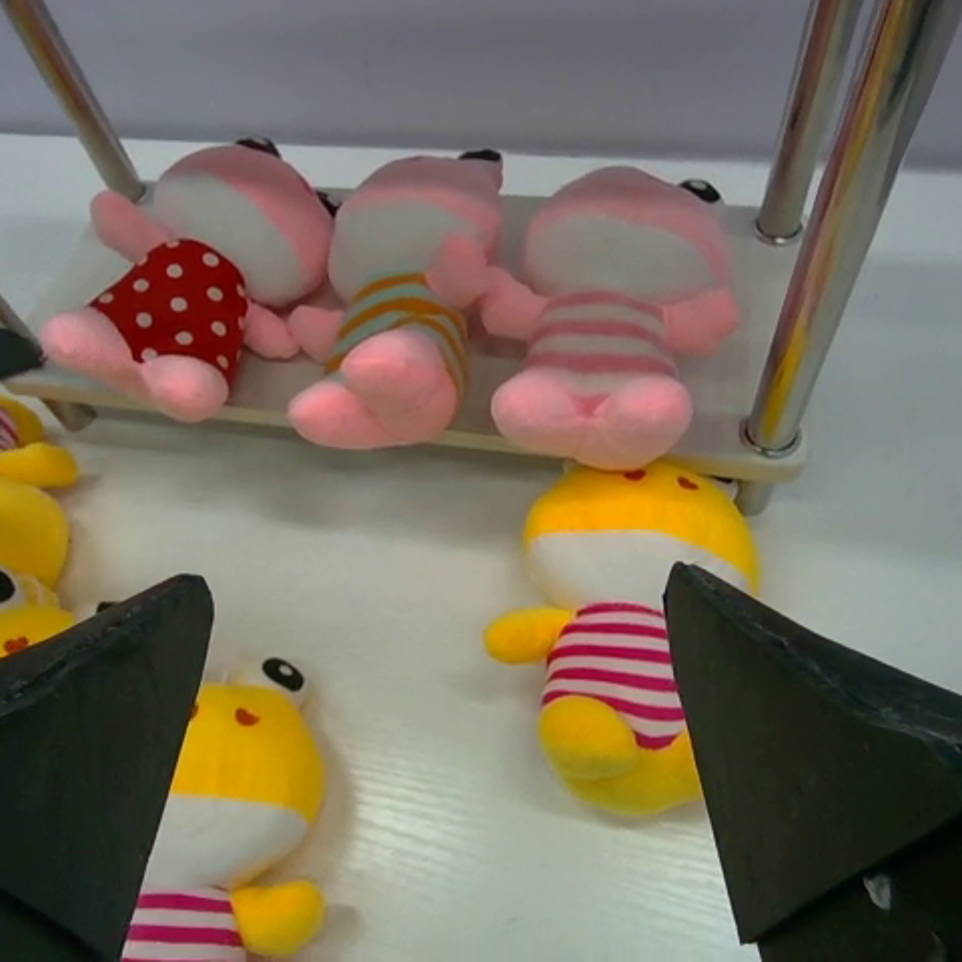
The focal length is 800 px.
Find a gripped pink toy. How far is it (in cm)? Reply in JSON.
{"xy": [229, 241], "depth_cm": 43.8}
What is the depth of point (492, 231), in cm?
41.0
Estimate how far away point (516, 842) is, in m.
0.382
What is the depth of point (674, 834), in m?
0.376
